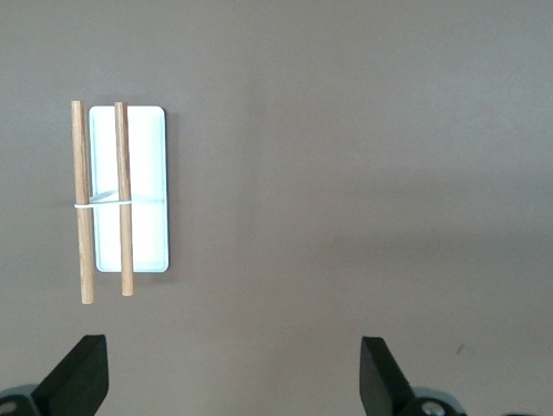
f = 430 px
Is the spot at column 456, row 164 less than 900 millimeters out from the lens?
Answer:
Yes
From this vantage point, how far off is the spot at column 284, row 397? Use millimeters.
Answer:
Roughly 677 millimeters
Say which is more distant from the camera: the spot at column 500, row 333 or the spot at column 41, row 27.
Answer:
The spot at column 500, row 333
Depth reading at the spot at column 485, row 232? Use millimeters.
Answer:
Roughly 651 millimeters
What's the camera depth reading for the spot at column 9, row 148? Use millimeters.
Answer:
Roughly 605 millimeters
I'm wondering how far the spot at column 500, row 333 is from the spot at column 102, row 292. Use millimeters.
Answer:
Roughly 613 millimeters
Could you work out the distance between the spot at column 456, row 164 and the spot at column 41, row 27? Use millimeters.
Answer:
Roughly 624 millimeters
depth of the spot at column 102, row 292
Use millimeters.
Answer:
Roughly 641 millimeters
